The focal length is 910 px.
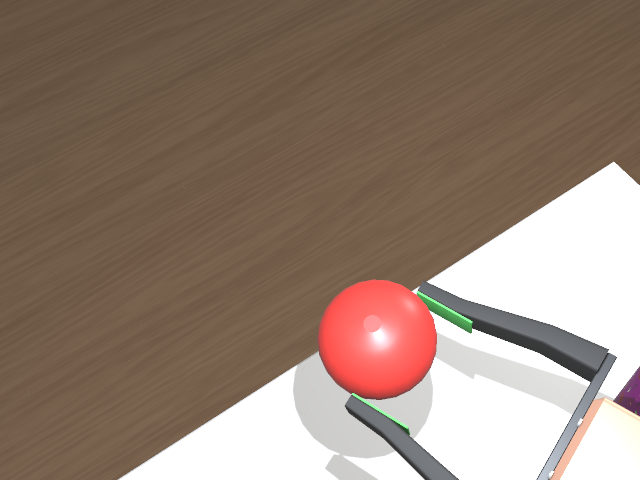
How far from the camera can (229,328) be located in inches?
67.89

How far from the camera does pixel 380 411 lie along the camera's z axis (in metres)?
0.530

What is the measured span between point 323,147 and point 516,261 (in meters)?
1.099

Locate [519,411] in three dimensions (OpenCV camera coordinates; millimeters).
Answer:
(178, 153, 810)

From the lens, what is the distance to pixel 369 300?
1.739ft

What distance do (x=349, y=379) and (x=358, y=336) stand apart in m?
0.027

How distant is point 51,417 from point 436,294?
1244 mm

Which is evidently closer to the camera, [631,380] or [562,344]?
[562,344]

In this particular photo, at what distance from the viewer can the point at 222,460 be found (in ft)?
2.572

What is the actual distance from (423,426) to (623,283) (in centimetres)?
24.9

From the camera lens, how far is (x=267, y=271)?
1790 millimetres

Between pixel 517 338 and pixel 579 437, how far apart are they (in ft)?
0.222

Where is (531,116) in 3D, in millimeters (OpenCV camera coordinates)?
(466, -272, 2001)

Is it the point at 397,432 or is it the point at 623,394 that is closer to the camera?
the point at 397,432

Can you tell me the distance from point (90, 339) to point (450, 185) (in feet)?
2.593

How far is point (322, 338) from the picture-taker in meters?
0.540

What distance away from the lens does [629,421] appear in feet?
1.663

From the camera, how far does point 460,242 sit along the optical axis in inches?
72.00

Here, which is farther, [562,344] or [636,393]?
[636,393]

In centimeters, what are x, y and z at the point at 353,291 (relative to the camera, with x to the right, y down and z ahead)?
(2.0, 3.1, 54.1)

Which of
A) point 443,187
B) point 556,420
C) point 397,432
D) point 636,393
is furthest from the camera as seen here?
point 443,187

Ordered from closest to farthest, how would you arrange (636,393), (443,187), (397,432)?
(397,432)
(636,393)
(443,187)

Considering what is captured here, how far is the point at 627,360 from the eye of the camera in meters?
0.836
